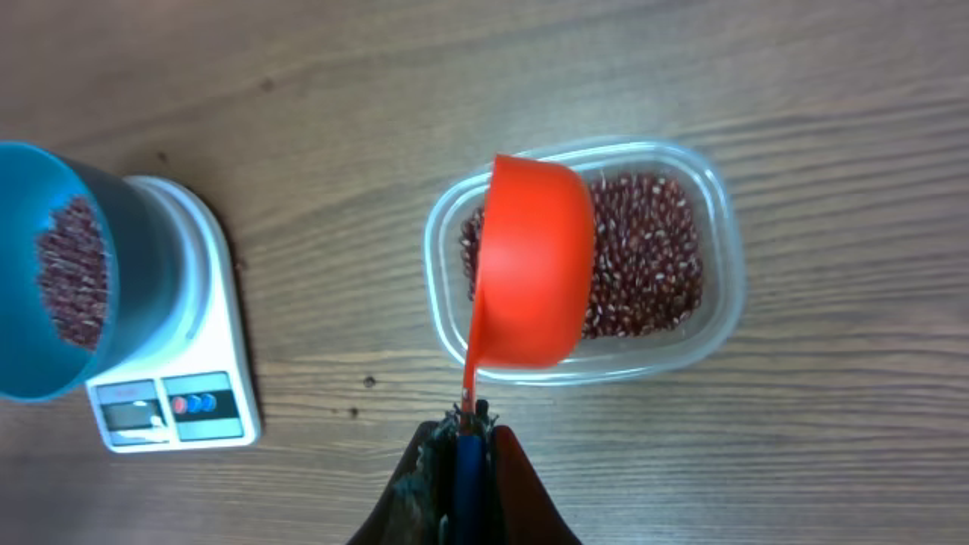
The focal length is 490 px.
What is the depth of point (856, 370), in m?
0.28
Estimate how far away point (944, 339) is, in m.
0.27
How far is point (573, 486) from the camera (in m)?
0.33
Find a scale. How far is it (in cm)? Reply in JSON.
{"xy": [173, 400], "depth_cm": 38.8}
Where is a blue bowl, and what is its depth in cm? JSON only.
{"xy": [46, 365], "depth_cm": 35.1}
